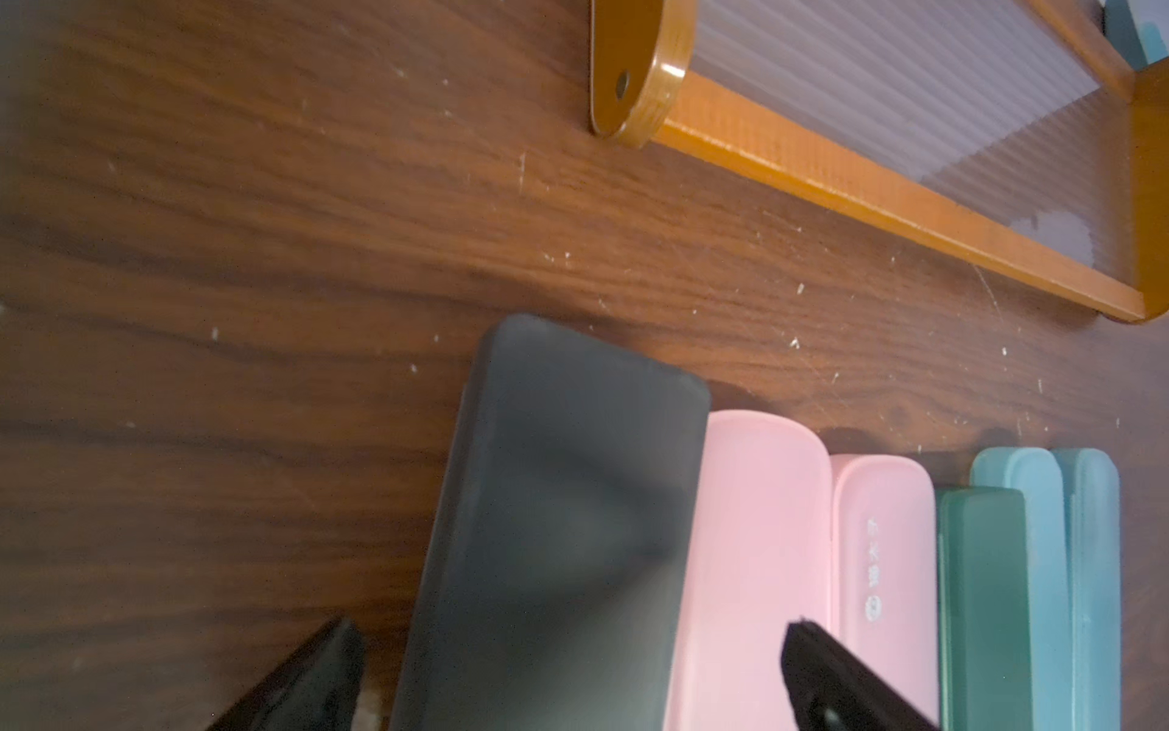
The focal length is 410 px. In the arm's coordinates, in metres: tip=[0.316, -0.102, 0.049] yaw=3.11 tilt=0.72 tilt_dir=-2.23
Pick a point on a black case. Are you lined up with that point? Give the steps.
Black case: pixel (556, 506)
Spot straight below the gripper: (569, 612)
Offset right in the picture: about -0.004 m
Offset up in the picture: about 0.025 m
Picture right, in the arm's axes = (cos(yaw), sin(yaw)) = (cos(3.11), sin(3.11)) = (-1.000, 0.032)
Picture up, in the arm's axes = (-sin(yaw), cos(yaw)) = (-0.032, -1.000)
Move = offset right * picture right + offset up * picture up = -0.004 * (-1.000, 0.032) + 0.025 * (-0.032, -1.000) = (0.003, -0.025) m
Target = tip + move = (0.316, -0.102) + (0.003, -0.025) = (0.319, -0.127) m
Length of the move = sqrt(0.003^2 + (-0.025)^2) = 0.025 m
Lined up (within 0.02 m)? 0.025 >= 0.02, so no
